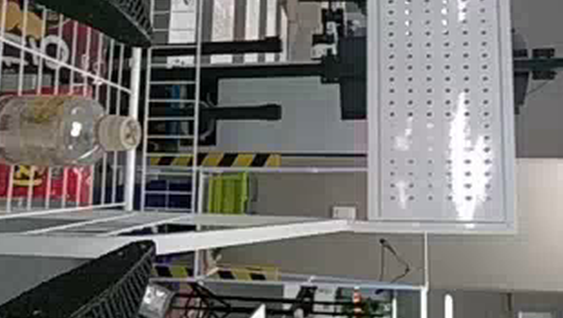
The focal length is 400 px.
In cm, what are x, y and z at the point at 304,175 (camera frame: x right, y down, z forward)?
(13.0, 8.9, 219.4)

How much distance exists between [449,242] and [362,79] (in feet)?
3.571

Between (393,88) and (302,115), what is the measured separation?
1743 mm

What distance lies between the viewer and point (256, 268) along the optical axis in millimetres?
2143

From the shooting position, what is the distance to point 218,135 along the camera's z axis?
7.726 ft

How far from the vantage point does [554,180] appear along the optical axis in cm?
192.6

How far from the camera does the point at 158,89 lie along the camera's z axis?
2.426 metres

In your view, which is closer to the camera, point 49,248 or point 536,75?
point 49,248

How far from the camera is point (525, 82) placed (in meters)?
1.365

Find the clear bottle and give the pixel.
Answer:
(44,131)

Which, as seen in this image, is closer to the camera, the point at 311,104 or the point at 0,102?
the point at 0,102

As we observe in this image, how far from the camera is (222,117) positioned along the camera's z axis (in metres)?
1.813

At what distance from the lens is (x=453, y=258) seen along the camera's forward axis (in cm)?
200.7

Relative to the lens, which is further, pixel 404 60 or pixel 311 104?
pixel 311 104

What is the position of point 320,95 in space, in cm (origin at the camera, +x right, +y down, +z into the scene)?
(22.8, -36.7, 225.2)

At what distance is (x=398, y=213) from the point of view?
20.26 inches

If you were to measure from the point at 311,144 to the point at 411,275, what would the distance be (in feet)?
2.858

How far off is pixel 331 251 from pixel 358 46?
3.637 ft
